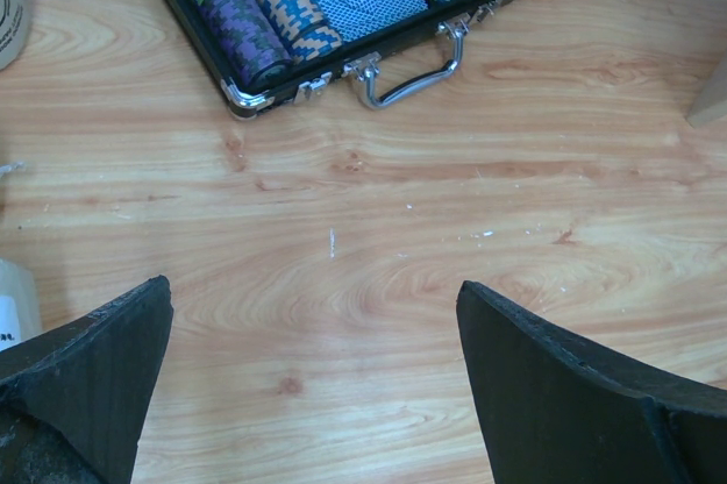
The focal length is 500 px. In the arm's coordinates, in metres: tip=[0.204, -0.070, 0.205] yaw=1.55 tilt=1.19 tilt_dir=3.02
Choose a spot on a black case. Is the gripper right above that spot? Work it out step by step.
Black case: pixel (444, 20)
Going straight down, the gripper lands at: (243, 338)
Offset right in the image ~ 0.144 m
Offset up in the image ~ 0.250 m
Image right, in the arm's axes = (cos(yaw), sin(yaw)) = (cos(1.55), sin(1.55)) = (0.021, 1.000)
Image up, in the arm's axes = (-sin(yaw), cos(yaw)) = (-1.000, 0.021)
Move = offset right * image right + offset up * image up = 0.144 * (0.021, 1.000) + 0.250 * (-1.000, 0.021) = (-0.247, 0.149) m
Goal = tip + move = (0.204, -0.070) + (-0.247, 0.149) = (-0.043, 0.079) m
Distance to move = sqrt((-0.247)**2 + 0.149**2) = 0.288 m
Lined up (within 0.02 m)? 0.288 >= 0.02, so no
